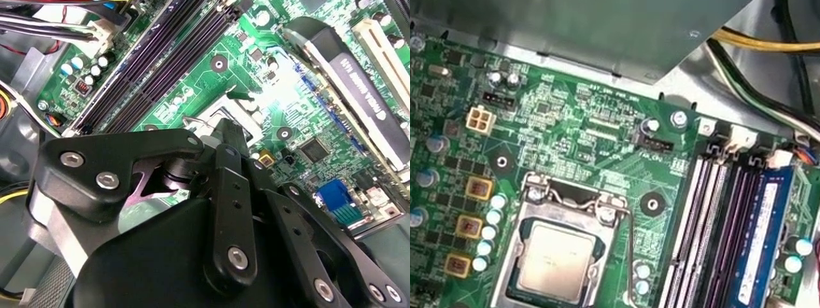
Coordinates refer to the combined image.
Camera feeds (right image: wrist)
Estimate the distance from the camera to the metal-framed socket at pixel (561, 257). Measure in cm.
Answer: It's about 19.6 cm away.
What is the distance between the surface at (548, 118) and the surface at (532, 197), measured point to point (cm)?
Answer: approx 3.9 cm
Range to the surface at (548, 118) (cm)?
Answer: Roughly 20.5 cm from the viewpoint.
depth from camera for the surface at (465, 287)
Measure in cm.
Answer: The surface at (465, 287) sits about 19.4 cm away.
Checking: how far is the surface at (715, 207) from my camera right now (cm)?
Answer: About 21.0 cm.
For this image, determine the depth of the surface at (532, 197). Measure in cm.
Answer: 19.8 cm from the camera.
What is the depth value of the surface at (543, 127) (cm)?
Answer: Its depth is about 20.4 cm.
